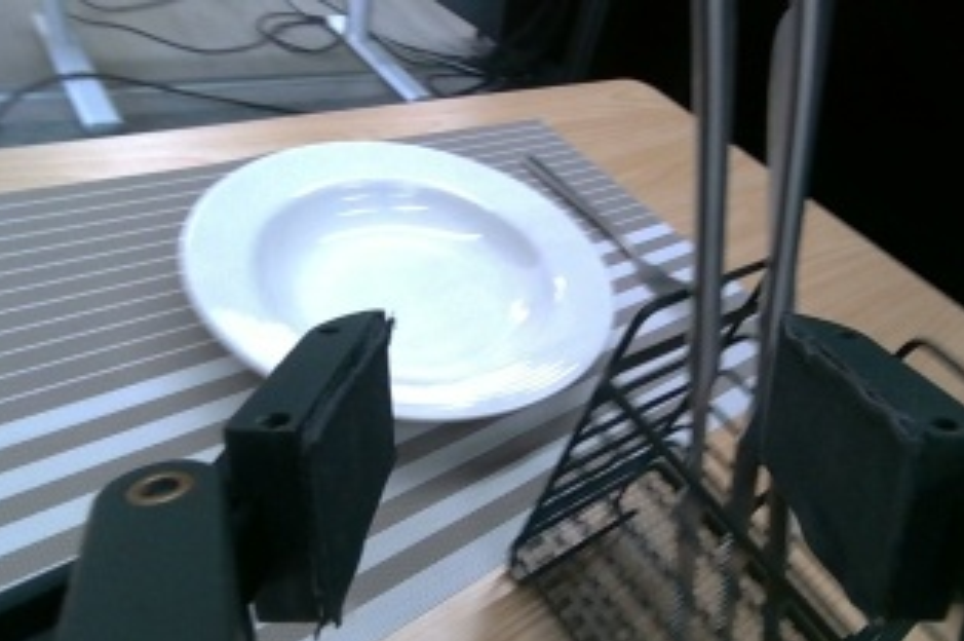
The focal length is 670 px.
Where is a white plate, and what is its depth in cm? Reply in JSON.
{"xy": [340, 229], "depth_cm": 37.2}
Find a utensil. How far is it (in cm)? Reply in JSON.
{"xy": [663, 278], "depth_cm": 44.0}
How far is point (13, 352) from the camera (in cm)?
28.0
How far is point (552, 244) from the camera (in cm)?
38.2
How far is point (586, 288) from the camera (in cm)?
35.8
